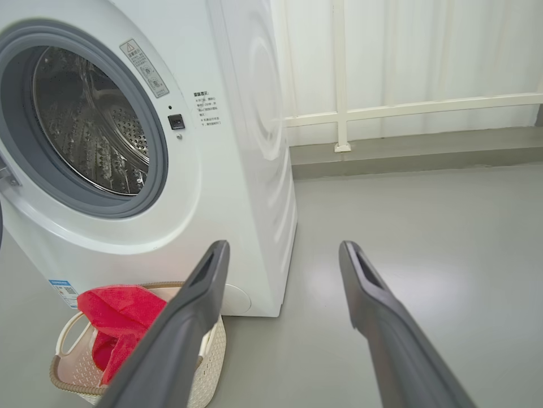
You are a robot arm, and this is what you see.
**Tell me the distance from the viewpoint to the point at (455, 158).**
Somewhere near 110.7 cm.

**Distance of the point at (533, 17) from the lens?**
Depth: 95.1 cm.

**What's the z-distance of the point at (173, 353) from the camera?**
Depth: 6.3 cm.

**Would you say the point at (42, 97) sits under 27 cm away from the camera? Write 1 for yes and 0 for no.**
0

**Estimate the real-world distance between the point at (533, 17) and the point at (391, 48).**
Estimated: 50.3 cm.

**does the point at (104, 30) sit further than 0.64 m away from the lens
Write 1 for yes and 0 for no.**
0

